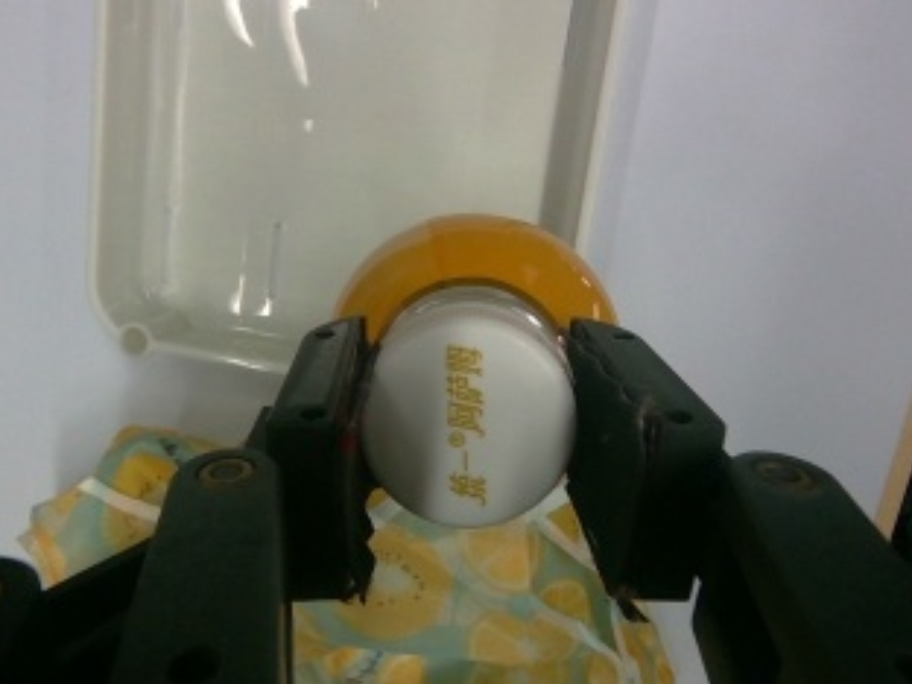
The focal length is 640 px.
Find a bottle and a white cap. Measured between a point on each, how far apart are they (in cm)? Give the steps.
Bottle: at (475, 466), depth ≈ 9.3 cm
White cap: at (472, 413), depth ≈ 9.1 cm
Difference across the image ≈ 0.8 cm
Depth difference = 9.3 - 9.1 = 0.2 cm
Distance = √(difference across the image² + depth difference²) = √(0.8² + 0.2²) = 0.8 cm
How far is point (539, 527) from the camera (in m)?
0.26
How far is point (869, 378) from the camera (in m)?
0.28
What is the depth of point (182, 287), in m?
0.30
